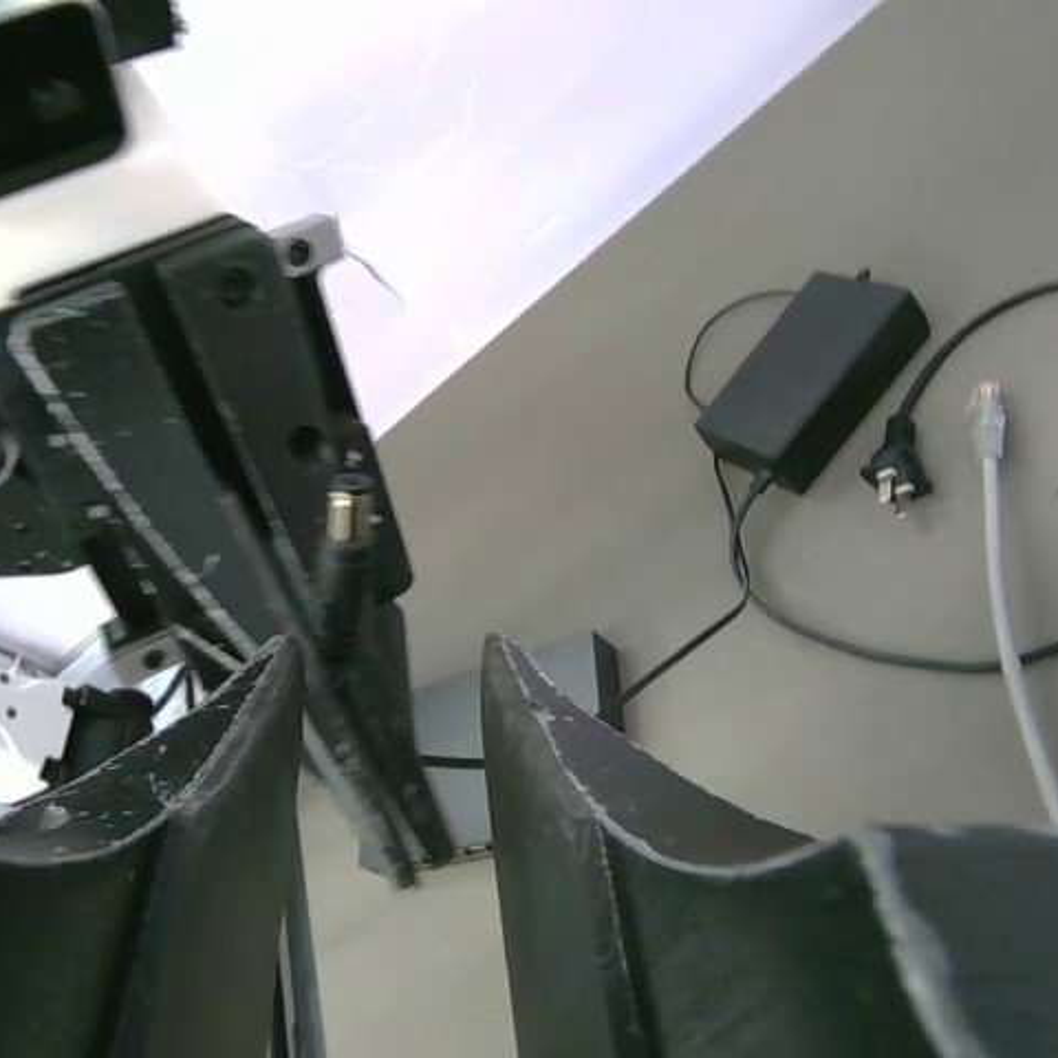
Which way should the camera pan to push the plug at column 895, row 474 further from the centre of the view, right or left?
Left
Suppose a sheet of paper hides the photo's right half. Would most of the plug be hidden?
Yes
